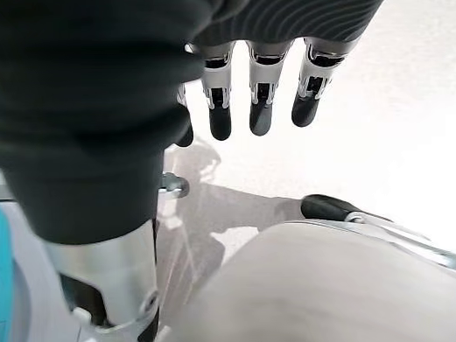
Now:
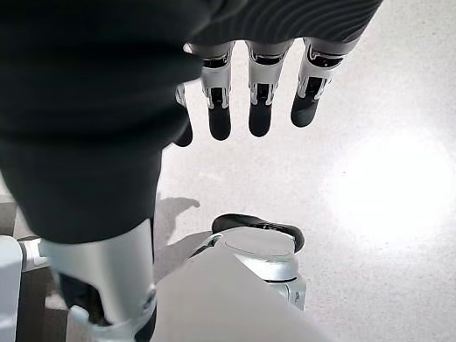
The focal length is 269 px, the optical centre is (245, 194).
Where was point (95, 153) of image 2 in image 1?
on the gripper
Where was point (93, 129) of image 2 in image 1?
on the gripper
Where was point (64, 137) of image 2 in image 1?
on the gripper
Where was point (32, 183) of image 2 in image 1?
on the gripper
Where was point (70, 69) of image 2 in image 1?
on the gripper
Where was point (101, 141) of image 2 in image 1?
on the gripper
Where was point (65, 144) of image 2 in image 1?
on the gripper
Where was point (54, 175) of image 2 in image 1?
on the gripper
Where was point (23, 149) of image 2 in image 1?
on the gripper
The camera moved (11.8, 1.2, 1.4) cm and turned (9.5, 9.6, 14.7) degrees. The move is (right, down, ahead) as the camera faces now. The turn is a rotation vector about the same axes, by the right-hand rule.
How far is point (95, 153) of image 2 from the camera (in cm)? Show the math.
Match in image 1: it moves with the camera, so can't triangulate
Depth by eye ~ 4.8 cm
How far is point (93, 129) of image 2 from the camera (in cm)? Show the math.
Match in image 1: it moves with the camera, so can't triangulate
Depth by eye ~ 4.8 cm
